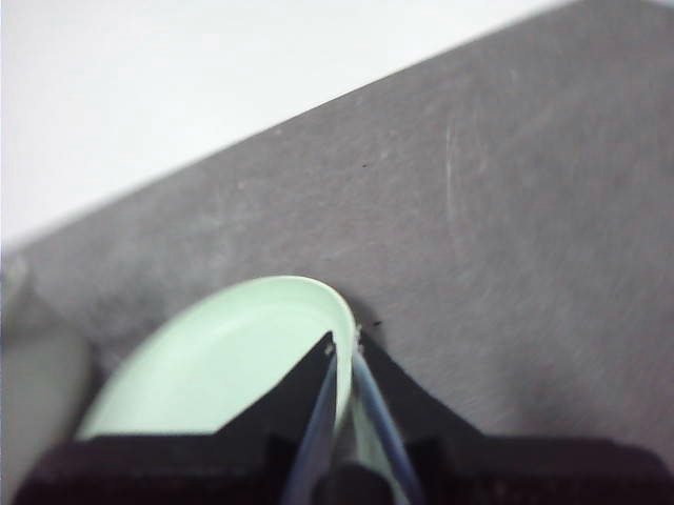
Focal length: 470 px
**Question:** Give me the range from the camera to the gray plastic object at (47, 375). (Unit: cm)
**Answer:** roughly 32.8 cm

